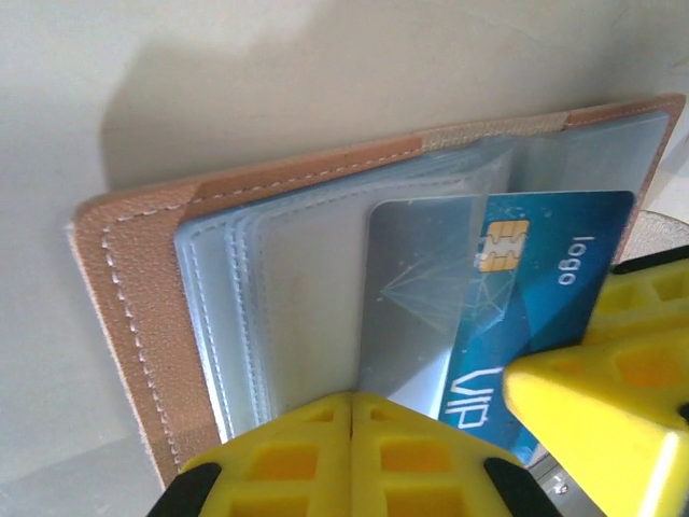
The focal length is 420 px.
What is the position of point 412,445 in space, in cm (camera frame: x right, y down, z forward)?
(1.1, 3.2, 7.1)

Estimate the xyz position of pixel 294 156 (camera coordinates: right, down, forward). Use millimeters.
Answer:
(-8, -16, 69)

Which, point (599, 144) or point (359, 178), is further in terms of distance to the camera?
point (599, 144)

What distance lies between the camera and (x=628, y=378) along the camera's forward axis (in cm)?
8.5

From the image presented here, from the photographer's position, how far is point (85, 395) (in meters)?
0.069

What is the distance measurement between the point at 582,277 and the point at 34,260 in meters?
0.100

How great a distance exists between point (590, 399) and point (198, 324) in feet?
0.247

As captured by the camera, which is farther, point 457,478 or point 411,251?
point 411,251

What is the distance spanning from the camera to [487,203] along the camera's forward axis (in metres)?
0.080

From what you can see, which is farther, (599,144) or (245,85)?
(599,144)

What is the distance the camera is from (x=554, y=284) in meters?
0.091

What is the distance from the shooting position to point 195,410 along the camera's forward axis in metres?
0.075

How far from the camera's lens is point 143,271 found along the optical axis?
60 mm

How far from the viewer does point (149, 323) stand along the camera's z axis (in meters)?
0.063

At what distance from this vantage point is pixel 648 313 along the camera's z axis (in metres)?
0.098

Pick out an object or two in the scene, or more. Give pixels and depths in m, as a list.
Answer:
- blue credit card (544,285): 0.091 m

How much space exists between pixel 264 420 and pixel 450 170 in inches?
2.33

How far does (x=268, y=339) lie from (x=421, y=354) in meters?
0.038
